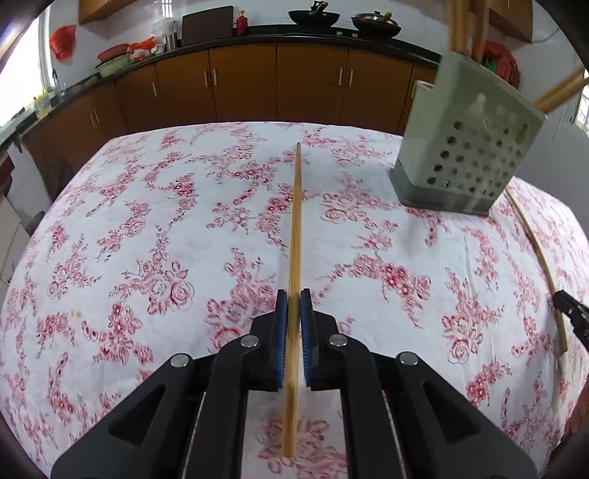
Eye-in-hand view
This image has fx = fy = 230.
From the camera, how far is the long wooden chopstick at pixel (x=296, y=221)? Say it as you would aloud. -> Sixteen centimetres.
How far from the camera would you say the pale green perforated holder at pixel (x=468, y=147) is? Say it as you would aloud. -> Thirteen centimetres.
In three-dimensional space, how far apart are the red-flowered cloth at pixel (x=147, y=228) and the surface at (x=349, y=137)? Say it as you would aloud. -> Twenty-four centimetres.
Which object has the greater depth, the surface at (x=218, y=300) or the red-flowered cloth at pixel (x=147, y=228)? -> The red-flowered cloth at pixel (x=147, y=228).
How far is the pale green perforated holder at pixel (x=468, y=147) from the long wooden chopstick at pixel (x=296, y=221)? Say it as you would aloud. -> Fifteen centimetres.
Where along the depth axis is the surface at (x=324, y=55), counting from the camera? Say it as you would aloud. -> Eighty-eight centimetres.
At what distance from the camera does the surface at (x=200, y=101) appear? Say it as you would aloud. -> One hundred nine centimetres.
